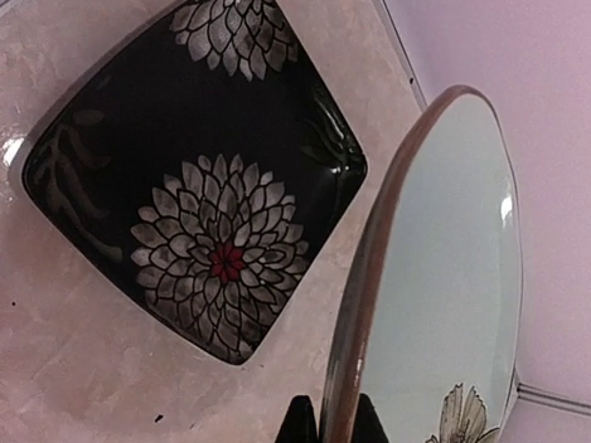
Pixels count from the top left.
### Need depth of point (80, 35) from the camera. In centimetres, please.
~21.0 cm

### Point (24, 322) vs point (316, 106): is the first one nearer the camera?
yes

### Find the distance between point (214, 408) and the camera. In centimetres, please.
~30.8 cm

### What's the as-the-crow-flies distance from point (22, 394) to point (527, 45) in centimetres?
~48.0 cm

